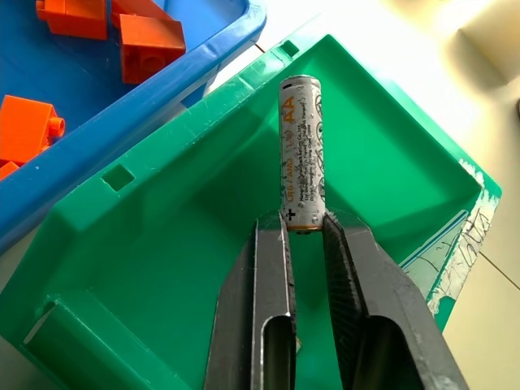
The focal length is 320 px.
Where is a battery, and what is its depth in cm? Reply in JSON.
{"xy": [302, 187], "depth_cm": 10.0}
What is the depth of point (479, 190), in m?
0.164
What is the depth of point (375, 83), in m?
0.159
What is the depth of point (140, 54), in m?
0.175
